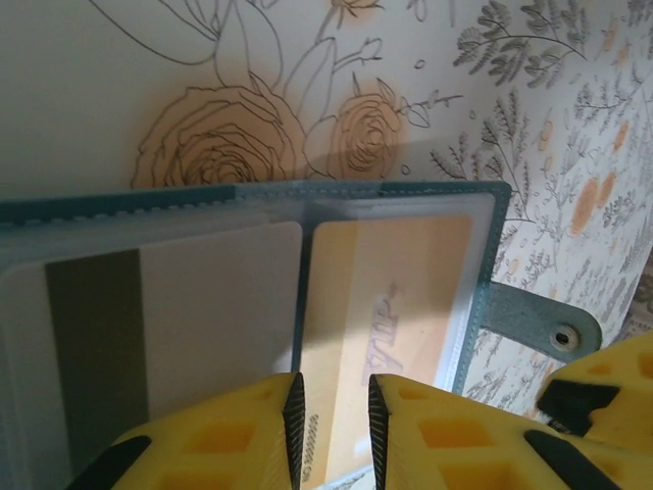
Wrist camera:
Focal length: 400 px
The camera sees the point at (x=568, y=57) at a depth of 17 cm.
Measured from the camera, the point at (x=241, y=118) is 8 cm away.
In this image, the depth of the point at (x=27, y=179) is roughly 6 cm.
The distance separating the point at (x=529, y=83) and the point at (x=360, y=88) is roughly 10 cm.
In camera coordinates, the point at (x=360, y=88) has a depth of 10 cm.
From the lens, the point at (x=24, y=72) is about 6 cm away.
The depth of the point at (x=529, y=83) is 16 cm.
